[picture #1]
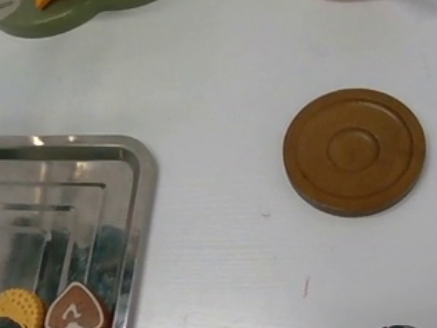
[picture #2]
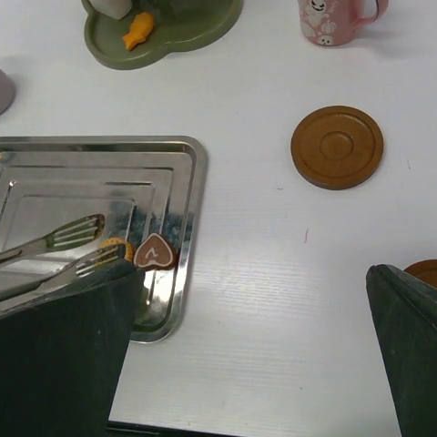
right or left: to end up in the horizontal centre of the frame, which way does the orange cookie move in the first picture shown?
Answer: right
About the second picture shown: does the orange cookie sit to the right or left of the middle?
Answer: left
